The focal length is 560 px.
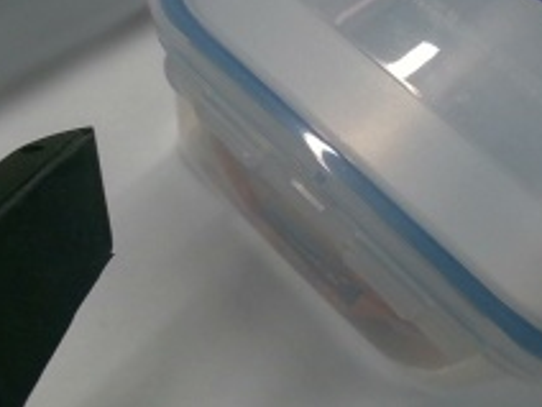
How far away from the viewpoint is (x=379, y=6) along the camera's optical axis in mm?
121

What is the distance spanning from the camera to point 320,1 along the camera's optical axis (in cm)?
12.0

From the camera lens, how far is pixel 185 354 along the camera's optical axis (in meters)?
0.15

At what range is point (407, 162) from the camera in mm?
107

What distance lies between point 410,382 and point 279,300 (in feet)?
0.14

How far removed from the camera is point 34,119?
0.574 ft

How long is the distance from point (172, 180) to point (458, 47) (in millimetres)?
93

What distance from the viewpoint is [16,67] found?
0.18 m

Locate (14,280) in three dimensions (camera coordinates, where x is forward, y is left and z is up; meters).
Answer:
(0.075, 0.033, -0.010)

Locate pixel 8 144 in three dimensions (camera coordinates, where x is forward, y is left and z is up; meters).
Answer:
(0.170, 0.078, 0.018)

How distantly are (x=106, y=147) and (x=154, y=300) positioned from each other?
51 millimetres

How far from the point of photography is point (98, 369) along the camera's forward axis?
146mm

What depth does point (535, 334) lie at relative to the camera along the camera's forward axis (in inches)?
3.81

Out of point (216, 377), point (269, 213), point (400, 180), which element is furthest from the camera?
point (269, 213)

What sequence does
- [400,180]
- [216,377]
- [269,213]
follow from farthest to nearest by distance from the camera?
[269,213] → [216,377] → [400,180]

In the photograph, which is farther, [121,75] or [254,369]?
[121,75]

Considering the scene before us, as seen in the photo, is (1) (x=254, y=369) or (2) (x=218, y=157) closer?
(1) (x=254, y=369)

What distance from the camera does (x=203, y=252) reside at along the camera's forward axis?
0.16 m

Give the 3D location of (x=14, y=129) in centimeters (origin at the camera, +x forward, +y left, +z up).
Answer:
(17.3, 7.8, 2.3)

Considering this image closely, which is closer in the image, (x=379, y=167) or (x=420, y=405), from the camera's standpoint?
(x=379, y=167)

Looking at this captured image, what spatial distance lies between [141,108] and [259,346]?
8.5 centimetres

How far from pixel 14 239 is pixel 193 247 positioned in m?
0.09

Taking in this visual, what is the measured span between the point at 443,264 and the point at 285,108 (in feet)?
0.14
